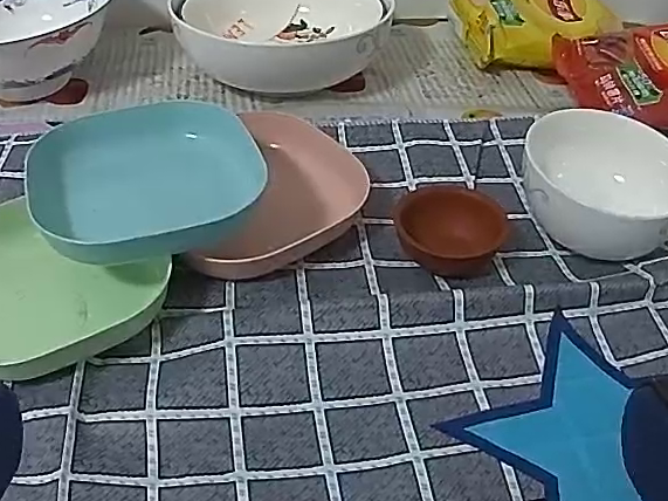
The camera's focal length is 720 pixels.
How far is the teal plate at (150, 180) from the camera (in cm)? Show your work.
Real size ≈ 14.5 cm
Edge pixels: (29, 203), (264, 160)
Size in the image = √((264 - 29)² + (203 - 160)²) = 239 px
Distance = focal length × real size / size in the image = 720 × 14.5 / 239 = 43.7 cm
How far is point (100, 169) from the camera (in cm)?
45.9
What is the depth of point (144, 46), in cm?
67.7
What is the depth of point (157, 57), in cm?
65.9
